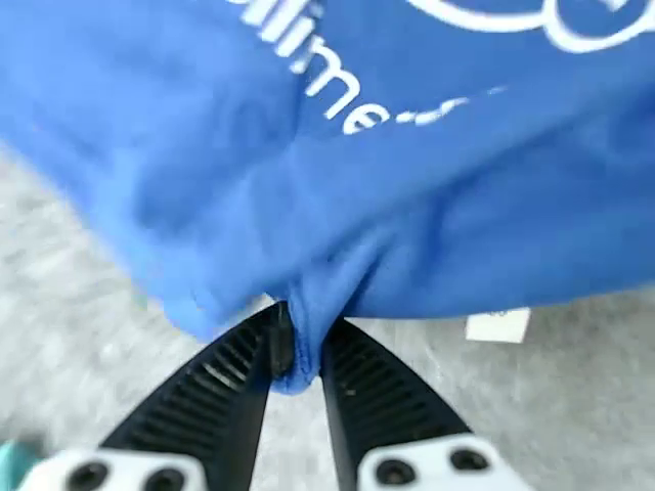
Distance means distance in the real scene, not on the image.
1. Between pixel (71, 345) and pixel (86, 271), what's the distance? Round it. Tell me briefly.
They're about 3 cm apart.
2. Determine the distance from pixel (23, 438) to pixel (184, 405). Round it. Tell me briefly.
Roughly 16 cm.
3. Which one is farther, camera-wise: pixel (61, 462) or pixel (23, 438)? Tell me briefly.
The farther one is pixel (23, 438).
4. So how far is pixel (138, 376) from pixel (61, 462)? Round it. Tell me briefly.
12 cm or so.
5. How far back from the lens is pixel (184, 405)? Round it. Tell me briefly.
It's 9 cm away.
